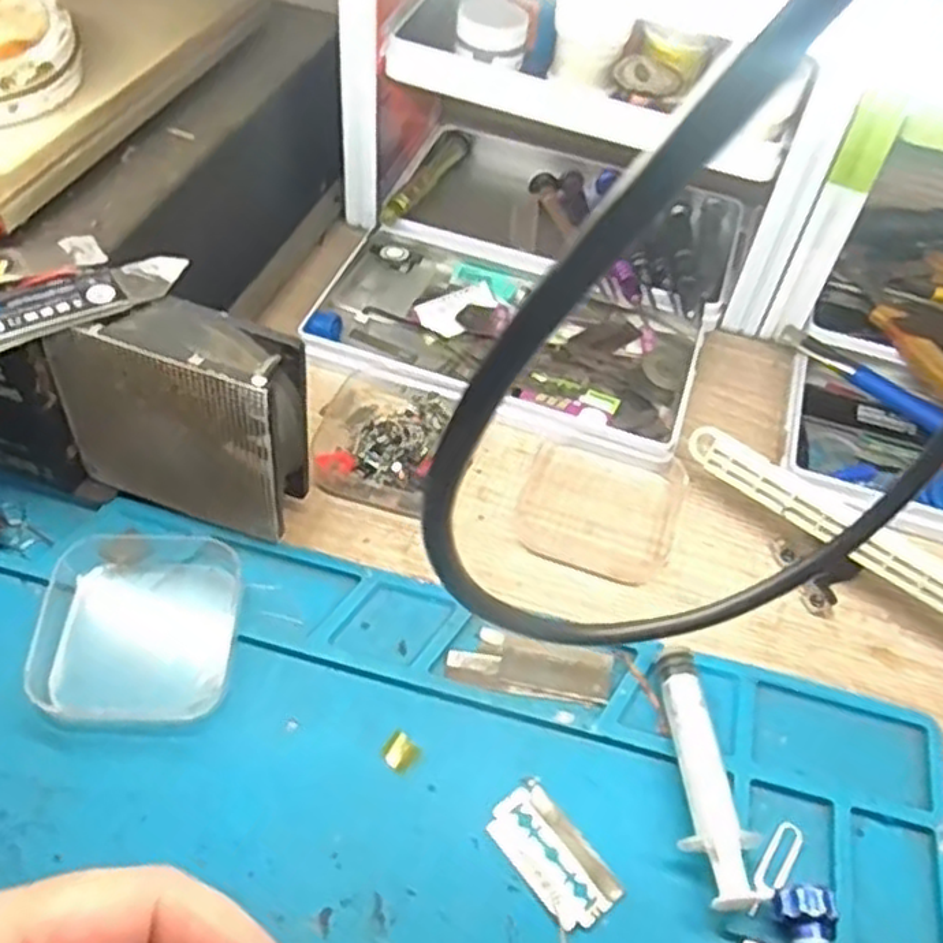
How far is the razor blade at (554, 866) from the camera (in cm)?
25.9
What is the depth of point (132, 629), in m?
0.282
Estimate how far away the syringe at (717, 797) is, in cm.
27.3
